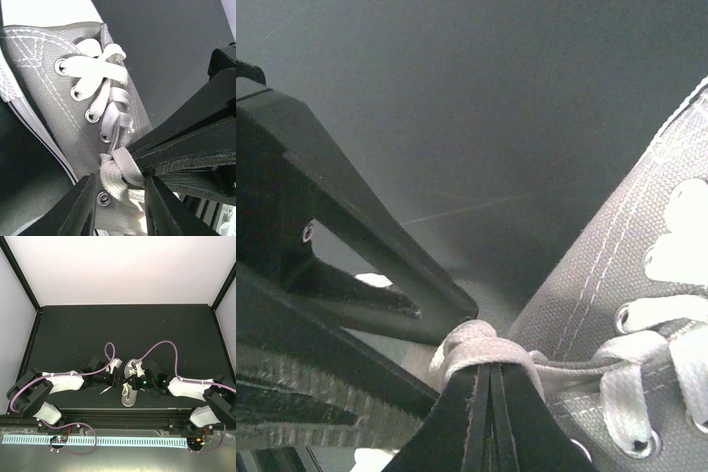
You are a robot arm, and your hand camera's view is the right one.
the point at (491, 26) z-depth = 19.4 cm.
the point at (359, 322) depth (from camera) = 11.9 cm.
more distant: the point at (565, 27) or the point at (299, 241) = The point at (565, 27).
